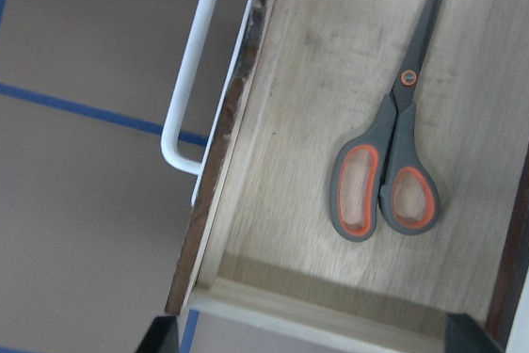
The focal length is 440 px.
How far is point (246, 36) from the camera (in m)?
0.260
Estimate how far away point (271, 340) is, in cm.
43.4
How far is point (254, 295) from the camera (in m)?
0.296
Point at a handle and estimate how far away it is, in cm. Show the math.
Pixel: (360, 157)
Endpoints: (335, 161), (382, 170)
Apparent span = sqrt((382 - 335)^2 + (170 - 161)^2) = 48 px
Physical span: about 3.2 cm
Distance from the camera = focal length * physical span / apparent span = 440 * 3.2 / 48 = 29.3 cm
